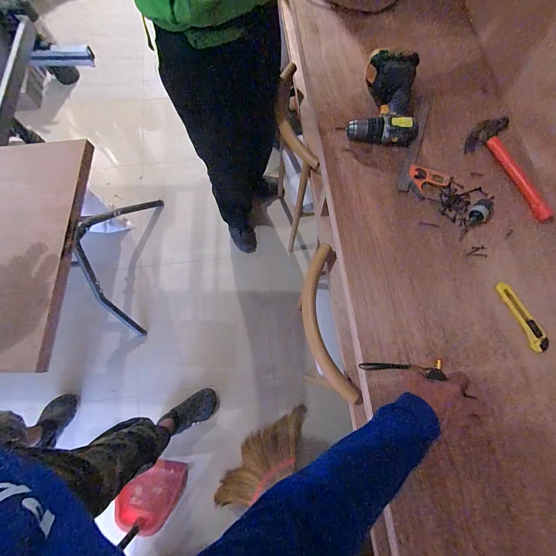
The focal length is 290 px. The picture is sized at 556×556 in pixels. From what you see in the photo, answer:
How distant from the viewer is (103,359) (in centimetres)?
132.9

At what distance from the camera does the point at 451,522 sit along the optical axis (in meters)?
0.504

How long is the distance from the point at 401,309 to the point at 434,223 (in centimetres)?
21.1

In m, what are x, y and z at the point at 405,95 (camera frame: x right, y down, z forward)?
(0.303, -0.434, 0.697)

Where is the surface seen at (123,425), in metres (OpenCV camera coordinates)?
(-0.430, 0.409, 0.814)

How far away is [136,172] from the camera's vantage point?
1630 millimetres

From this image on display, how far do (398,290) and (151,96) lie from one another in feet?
6.416

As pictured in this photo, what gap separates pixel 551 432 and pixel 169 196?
5.636ft

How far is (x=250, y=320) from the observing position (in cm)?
148.9

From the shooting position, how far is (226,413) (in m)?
1.325

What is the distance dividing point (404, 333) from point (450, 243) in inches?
9.03

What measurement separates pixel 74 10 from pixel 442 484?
8.937ft

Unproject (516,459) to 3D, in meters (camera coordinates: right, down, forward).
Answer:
(0.430, 0.329, 0.530)

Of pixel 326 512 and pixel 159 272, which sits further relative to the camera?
pixel 159 272

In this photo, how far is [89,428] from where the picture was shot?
1.205 metres

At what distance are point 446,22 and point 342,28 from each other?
272 millimetres

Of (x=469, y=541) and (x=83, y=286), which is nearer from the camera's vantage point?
(x=469, y=541)

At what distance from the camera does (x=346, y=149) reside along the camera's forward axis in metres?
0.712

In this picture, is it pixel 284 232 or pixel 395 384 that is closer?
pixel 395 384

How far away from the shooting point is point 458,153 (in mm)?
692

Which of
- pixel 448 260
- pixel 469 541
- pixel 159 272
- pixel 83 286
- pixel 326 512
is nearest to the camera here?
pixel 326 512

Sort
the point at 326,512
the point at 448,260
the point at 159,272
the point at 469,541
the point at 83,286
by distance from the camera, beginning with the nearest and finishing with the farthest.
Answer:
the point at 326,512 → the point at 469,541 → the point at 448,260 → the point at 83,286 → the point at 159,272

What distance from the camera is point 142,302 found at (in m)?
1.434
